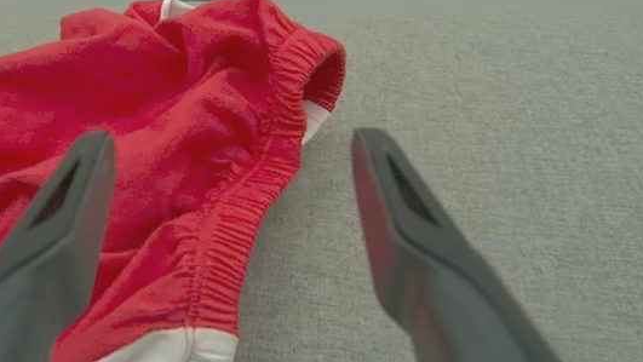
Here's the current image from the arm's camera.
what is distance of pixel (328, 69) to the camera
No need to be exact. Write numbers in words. twenty-five centimetres
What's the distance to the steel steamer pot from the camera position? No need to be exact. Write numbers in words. no steel steamer pot in this image
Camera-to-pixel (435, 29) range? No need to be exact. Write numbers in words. thirty-nine centimetres
